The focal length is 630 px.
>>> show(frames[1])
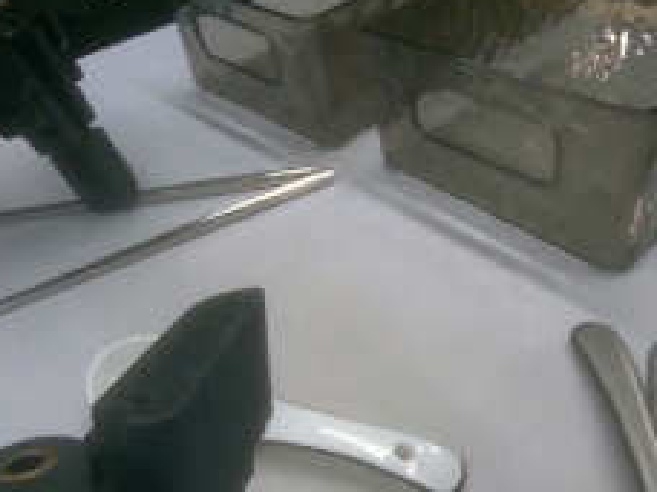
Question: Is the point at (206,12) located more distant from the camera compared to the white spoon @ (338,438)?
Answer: yes

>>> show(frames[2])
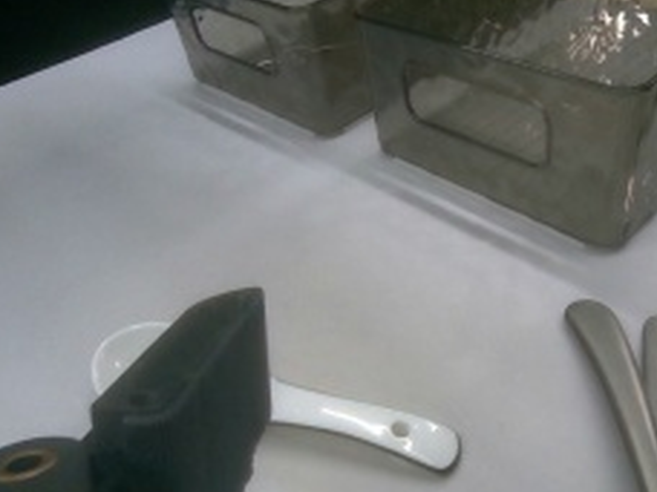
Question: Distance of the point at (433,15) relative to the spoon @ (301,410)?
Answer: 0.230 meters

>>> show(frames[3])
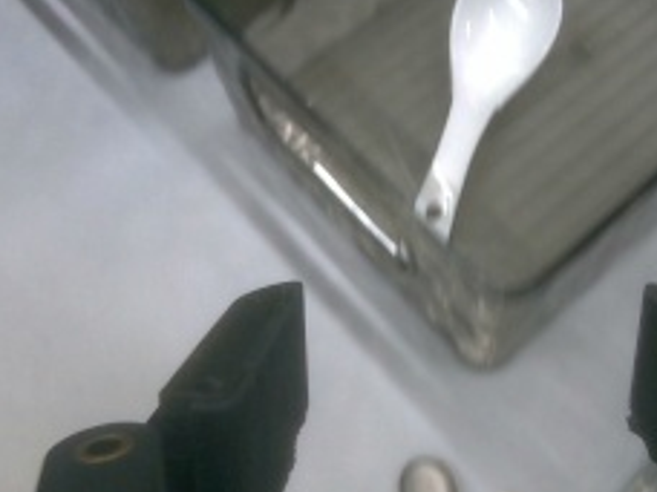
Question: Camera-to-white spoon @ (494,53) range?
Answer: 0.244 meters

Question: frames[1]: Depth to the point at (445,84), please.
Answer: 0.275 meters

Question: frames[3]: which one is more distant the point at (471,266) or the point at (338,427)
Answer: the point at (338,427)

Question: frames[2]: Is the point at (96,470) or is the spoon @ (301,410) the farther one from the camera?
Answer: the spoon @ (301,410)

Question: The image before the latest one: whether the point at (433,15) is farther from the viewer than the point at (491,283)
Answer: yes

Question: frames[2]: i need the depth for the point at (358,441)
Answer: 0.214 meters

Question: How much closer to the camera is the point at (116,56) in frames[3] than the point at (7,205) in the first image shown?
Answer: 0.087 meters

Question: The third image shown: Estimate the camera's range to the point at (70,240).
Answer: 0.256 meters

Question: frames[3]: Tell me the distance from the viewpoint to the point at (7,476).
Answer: 0.219 meters

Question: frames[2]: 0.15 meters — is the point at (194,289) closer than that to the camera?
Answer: no

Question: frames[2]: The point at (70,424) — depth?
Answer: 0.248 meters

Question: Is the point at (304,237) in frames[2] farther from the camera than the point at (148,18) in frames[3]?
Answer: yes

